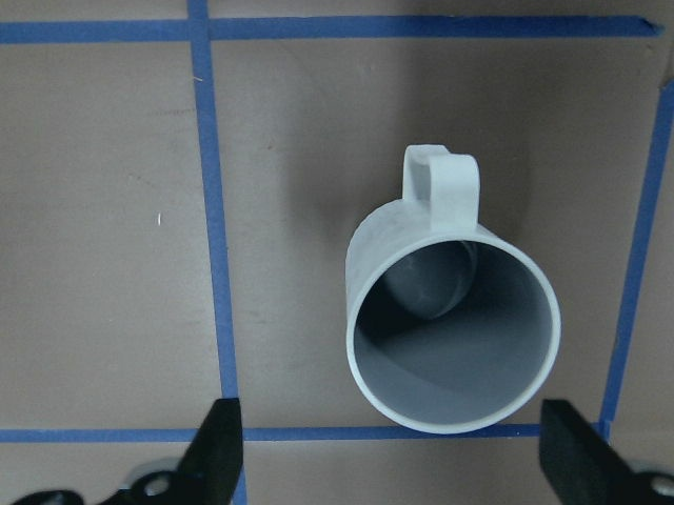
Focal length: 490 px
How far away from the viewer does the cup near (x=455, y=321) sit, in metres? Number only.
0.272

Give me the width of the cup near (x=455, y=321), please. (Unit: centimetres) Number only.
7.2

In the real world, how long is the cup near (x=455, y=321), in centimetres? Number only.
11.5

